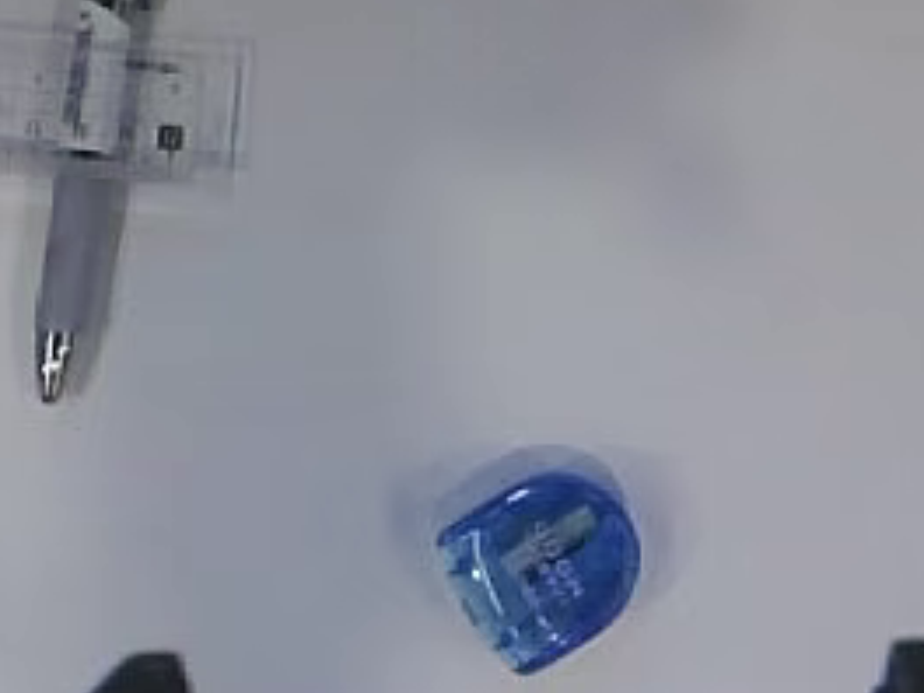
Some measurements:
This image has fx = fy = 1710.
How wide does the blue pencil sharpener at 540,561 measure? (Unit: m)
Roughly 0.039 metres.

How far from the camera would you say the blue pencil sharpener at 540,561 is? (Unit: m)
0.362 metres from the camera.

